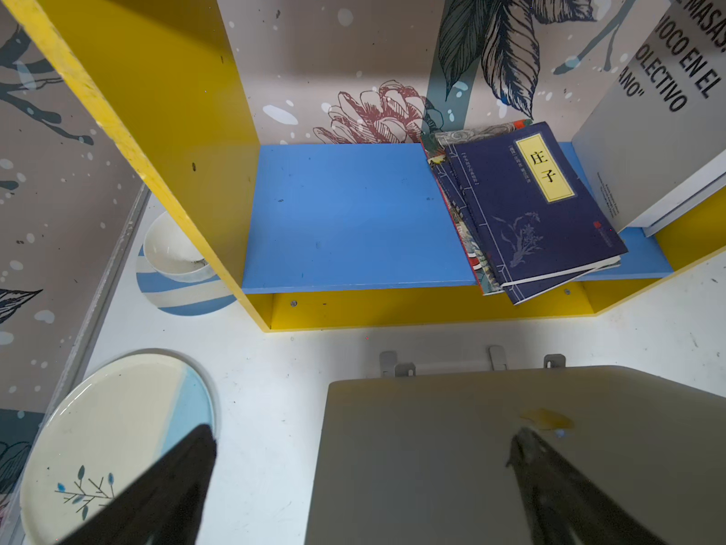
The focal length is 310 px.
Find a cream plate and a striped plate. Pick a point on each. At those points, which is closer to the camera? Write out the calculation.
Cream plate: at (134, 407), depth ≈ 39.0 cm
Striped plate: at (195, 298), depth ≈ 46.1 cm
Depths: 39.0 < 46.1
Closer: cream plate
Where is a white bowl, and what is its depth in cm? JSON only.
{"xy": [177, 260], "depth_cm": 46.8}
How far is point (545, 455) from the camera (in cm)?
8.2
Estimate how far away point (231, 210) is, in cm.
30.1
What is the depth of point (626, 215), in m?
0.350
